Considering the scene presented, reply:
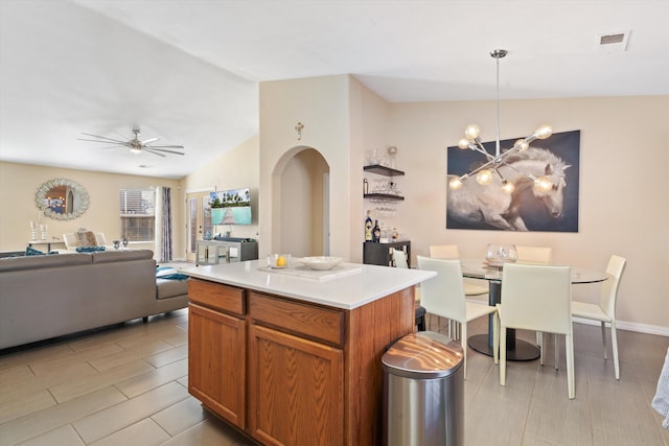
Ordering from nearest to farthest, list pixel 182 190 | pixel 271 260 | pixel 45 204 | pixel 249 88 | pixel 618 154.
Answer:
1. pixel 271 260
2. pixel 618 154
3. pixel 249 88
4. pixel 45 204
5. pixel 182 190

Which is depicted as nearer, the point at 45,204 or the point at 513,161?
the point at 513,161

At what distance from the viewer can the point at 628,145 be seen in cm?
356

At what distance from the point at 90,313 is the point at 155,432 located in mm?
2128

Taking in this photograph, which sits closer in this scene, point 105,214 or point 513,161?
point 513,161

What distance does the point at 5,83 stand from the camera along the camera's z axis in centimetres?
406

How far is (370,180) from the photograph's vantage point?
4488 mm

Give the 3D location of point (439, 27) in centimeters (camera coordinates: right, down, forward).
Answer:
(86, -160, 261)

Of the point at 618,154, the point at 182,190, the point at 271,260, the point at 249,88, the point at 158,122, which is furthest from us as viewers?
the point at 182,190

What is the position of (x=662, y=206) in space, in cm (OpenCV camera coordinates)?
(352, -18, 343)

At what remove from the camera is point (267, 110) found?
441 cm

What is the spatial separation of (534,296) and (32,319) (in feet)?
14.4

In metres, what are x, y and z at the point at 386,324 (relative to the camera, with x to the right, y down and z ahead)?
(0.26, 0.50, 1.58)

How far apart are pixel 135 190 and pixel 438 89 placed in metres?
8.37

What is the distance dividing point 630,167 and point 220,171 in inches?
295

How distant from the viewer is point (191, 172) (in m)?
8.83

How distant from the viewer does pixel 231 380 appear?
5.84 feet

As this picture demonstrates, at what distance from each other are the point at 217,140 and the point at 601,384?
6988mm

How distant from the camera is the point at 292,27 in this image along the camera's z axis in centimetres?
288

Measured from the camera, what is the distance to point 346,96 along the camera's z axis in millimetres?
3807

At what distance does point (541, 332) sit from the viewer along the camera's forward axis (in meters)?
2.59

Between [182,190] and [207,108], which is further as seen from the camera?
[182,190]

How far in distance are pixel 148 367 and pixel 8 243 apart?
6.79 meters
